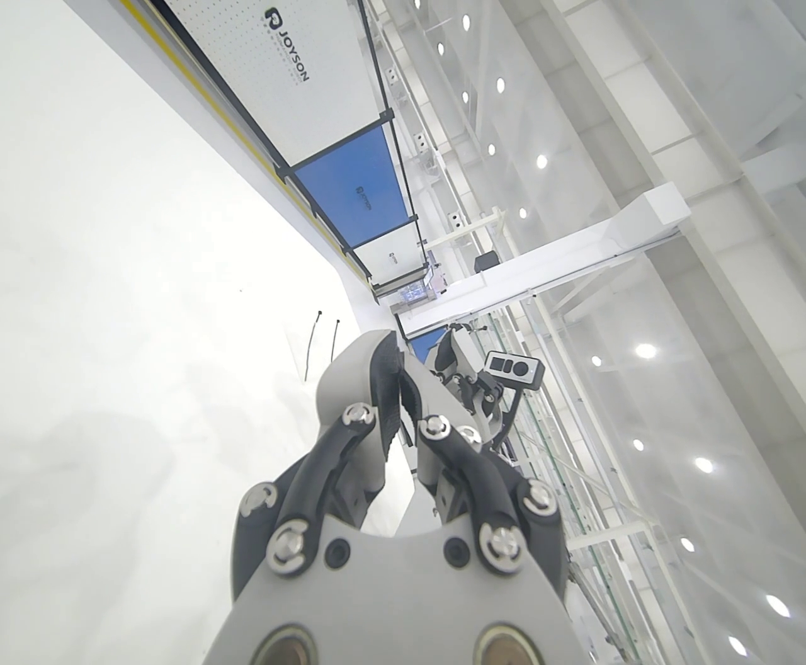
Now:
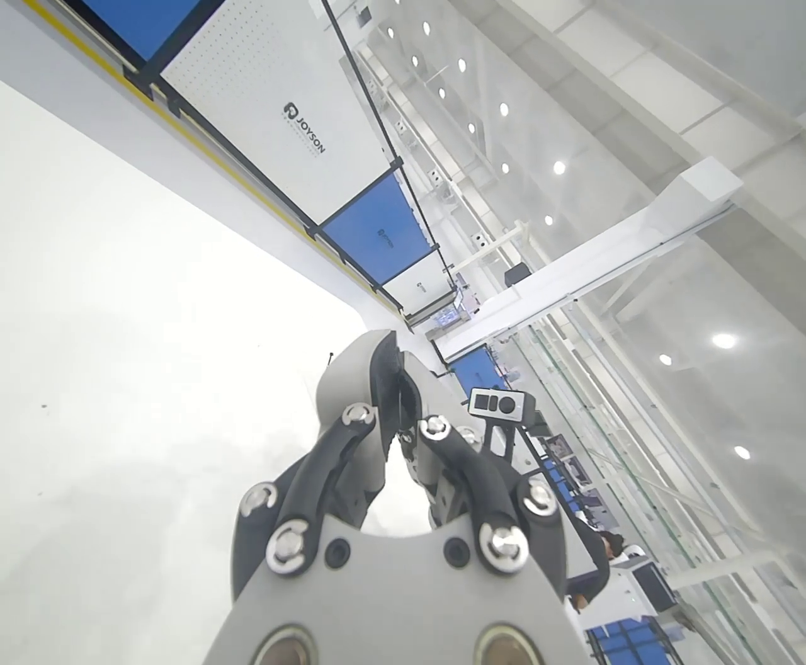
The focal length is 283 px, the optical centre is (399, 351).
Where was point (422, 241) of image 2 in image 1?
[402, 209]
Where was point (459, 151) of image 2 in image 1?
[449, 119]
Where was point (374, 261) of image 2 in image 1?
[348, 220]
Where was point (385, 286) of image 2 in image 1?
[356, 250]
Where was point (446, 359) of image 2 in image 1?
[407, 335]
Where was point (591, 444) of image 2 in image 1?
[523, 427]
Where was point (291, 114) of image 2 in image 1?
[273, 23]
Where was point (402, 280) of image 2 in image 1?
[375, 247]
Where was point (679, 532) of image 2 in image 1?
[578, 505]
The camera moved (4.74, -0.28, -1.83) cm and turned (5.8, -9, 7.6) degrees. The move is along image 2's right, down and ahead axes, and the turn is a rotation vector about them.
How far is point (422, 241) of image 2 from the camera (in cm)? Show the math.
Same point in image 1: (402, 209)
Lens distortion: small
Corrected for the turn = (402, 209) rotated by (-5.8, 9, -7.6) degrees = (429, 240)
Parallax in x = 429 - 422 = 7 px, too small to triangulate
Estimated depth ≈ 277.1 cm
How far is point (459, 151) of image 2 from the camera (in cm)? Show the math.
Same point in image 1: (449, 119)
Lens distortion: small
Corrected for the turn = (449, 119) rotated by (-5.8, 9, -7.6) degrees = (462, 150)
Parallax in x = 462 - 459 = 3 px, too small to triangulate
Estimated depth ≈ 529.0 cm
